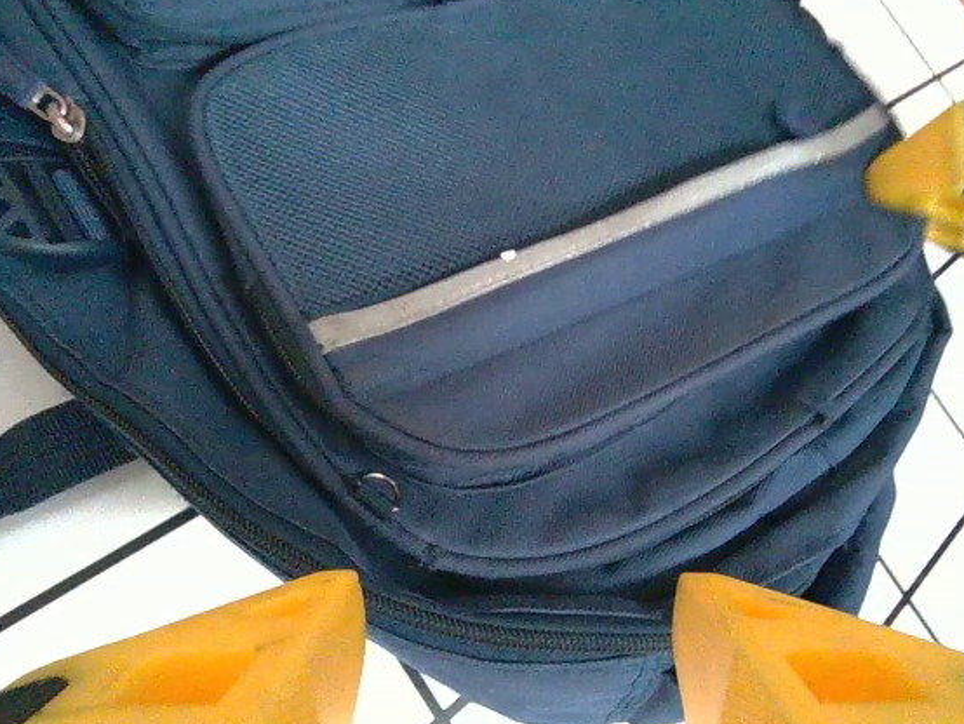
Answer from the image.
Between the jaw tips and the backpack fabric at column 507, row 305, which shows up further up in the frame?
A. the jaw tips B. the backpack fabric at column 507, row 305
B.
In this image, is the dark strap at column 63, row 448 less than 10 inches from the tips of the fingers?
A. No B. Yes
B.
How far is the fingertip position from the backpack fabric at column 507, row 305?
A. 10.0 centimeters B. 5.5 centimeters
A.
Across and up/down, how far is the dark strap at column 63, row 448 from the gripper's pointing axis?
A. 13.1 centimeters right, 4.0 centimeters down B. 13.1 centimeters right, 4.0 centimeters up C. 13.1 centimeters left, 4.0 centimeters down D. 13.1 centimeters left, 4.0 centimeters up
C.
